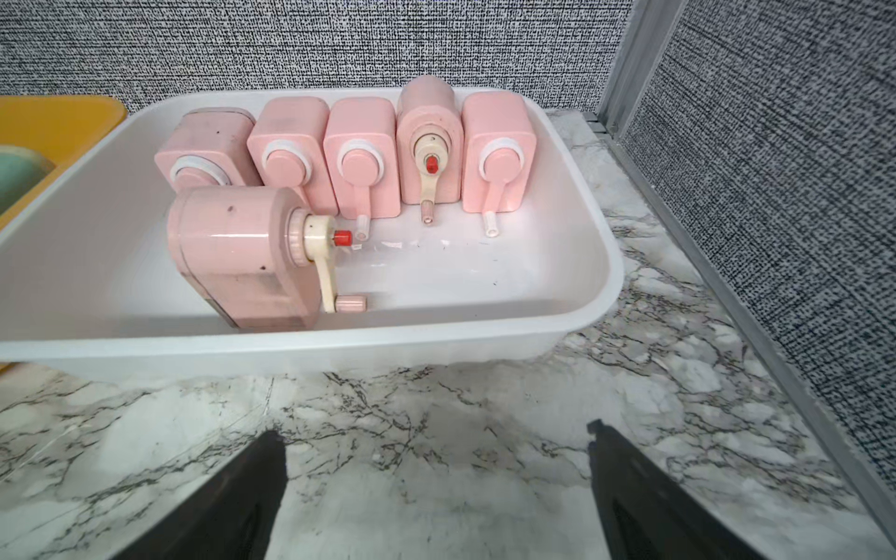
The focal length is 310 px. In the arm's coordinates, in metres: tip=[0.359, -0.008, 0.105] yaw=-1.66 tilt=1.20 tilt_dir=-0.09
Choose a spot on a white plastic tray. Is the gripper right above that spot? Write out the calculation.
White plastic tray: at (104, 316)
Where the gripper would land: (436, 503)
Offset right in the picture ≈ -0.233 m
Offset up in the picture ≈ 0.097 m
Picture right, in the arm's axes = (cos(yaw), sin(yaw)) = (cos(-1.66), sin(-1.66)) = (-0.089, -0.996)
Picture up, in the arm's axes = (-sin(yaw), cos(yaw)) = (0.996, -0.089)
Move = offset right × picture right + offset up × picture up = -0.233 × (-0.089, -0.996) + 0.097 × (0.996, -0.089) = (0.117, 0.223) m
New position = tip + move = (0.359, -0.008) + (0.117, 0.223) = (0.476, 0.215) m
Length of the move = √(0.117² + 0.223²) = 0.252 m
Lined up (within 0.02 m)? 0.252 ≥ 0.02, so no
